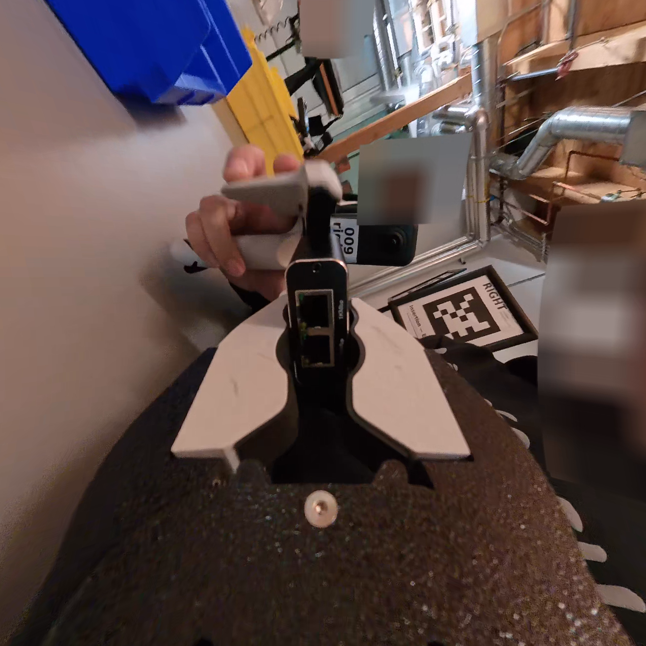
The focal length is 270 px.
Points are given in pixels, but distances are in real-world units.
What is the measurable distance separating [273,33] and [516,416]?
5925 millimetres

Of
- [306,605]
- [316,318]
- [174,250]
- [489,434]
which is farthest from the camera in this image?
[174,250]

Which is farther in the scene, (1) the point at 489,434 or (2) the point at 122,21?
(2) the point at 122,21

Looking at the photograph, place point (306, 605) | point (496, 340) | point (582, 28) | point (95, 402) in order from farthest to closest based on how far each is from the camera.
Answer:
point (582, 28) > point (496, 340) > point (95, 402) > point (306, 605)

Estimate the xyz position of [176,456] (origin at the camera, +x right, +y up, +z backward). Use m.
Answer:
(-0.033, -0.030, -0.061)

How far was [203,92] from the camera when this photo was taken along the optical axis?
0.296 m

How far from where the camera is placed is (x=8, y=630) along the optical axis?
3.45 inches

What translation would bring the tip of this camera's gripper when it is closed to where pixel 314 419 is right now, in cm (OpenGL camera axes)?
(-1.0, -12.5, -17.9)

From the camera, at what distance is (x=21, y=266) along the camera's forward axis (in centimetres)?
12.6

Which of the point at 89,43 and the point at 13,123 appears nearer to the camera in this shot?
the point at 13,123

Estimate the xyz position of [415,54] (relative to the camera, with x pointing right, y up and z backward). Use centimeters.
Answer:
(147.9, 429.6, -433.9)

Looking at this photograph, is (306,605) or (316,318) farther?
(316,318)

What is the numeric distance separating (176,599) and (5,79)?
25.9 centimetres

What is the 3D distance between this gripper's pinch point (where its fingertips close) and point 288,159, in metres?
0.116

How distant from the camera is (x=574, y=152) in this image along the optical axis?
263.7cm

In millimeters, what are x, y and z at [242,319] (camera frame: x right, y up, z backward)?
(-90, 4, -304)

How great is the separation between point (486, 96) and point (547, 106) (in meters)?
0.795

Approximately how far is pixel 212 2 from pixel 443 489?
0.526 m

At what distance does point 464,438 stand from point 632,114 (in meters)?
2.716

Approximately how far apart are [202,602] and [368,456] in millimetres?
44

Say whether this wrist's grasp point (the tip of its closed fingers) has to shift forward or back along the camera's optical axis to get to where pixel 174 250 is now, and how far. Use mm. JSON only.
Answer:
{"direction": "forward", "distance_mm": 91}

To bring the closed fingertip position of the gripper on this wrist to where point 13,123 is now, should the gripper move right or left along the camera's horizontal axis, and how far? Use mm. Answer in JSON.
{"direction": "left", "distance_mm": 166}

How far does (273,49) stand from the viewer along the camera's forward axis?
4.516 metres

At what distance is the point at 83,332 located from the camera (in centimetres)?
14.1

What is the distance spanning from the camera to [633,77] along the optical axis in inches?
88.25

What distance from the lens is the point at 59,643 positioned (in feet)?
0.118

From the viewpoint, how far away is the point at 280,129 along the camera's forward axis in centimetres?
62.3
